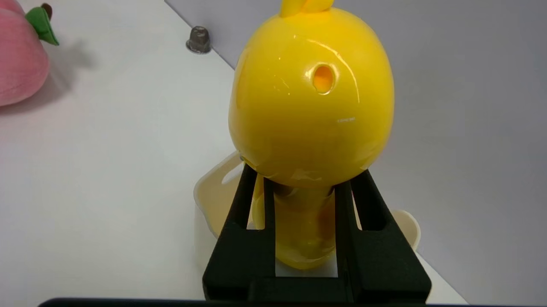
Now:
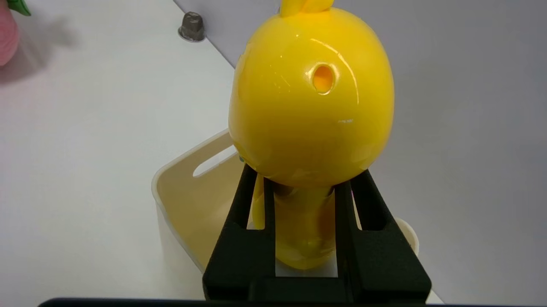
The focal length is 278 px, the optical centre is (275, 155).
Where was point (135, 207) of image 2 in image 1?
[163, 212]
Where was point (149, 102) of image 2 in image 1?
[166, 115]
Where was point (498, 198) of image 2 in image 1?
[491, 187]
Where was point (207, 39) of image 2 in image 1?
[213, 50]
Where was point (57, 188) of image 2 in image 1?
[94, 199]
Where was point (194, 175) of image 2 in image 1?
[222, 182]
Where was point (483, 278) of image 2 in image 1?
[483, 261]
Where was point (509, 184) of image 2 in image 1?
[500, 175]
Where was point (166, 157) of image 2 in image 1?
[186, 166]
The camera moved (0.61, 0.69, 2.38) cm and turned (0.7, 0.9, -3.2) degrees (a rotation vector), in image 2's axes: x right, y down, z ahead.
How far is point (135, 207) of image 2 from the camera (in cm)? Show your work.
Match in image 1: (163, 212)
Lens distortion: small
With the camera's turn undone = (163, 212) rotated by (-0.7, -0.9, 3.2) degrees = (154, 209)
Parallax in x = 154 - 135 = 19 px
Pixels from centre = 154 - 275 = -121 px
Depth = (focal length × move right - pixels from centre × move ahead) / parallax = (278 × 0.61 - (-121) × 2.38) / 19 = (169.58 - (-287.98)) / 19 = 457.56 / 19 = 24.1 cm
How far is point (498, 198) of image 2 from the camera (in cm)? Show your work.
Match in image 1: (491, 187)
Lens distortion: small
With the camera's turn undone = (491, 187) rotated by (-0.7, -0.9, 3.2) degrees = (482, 202)
Parallax in x = 482 - 498 = -16 px
Pixels from centre = 482 - 275 = 207 px
Depth = (focal length × move right - pixels from centre × move ahead) / parallax = (278 × 0.61 - 207 × 2.38) / (-16) = (169.58 - 492.66) / (-16) = -323.08 / (-16) = 20.2 cm
